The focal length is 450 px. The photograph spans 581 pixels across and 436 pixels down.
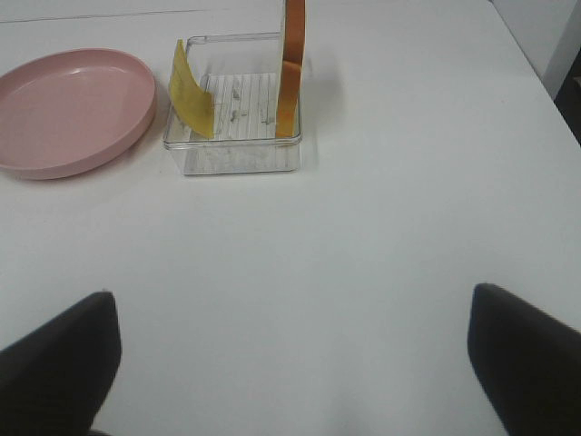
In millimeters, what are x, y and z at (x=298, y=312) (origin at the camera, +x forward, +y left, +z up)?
(361, -6, -88)

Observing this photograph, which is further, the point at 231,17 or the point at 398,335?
the point at 231,17

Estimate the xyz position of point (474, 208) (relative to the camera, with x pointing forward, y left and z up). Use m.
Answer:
(0.417, -0.168, -0.006)

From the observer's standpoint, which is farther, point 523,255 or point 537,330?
point 523,255

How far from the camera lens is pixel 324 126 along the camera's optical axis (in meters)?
0.501

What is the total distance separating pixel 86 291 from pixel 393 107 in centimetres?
36.4

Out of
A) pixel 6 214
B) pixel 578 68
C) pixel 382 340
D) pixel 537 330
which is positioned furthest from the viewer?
pixel 578 68

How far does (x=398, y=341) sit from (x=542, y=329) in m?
0.262

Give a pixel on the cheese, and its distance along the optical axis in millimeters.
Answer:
(192,95), 497 millimeters

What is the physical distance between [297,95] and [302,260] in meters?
0.154

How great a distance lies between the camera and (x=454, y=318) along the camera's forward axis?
35.1 cm

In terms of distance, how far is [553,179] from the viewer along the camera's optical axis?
0.432 metres

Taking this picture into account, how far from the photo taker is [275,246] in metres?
0.403

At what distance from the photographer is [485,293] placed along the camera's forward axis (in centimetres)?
11.2

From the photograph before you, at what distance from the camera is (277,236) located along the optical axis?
1.347ft

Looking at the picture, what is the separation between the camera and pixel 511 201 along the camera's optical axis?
41.9 cm

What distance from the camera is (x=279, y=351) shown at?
34.3 centimetres

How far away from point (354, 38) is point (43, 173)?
1.342ft
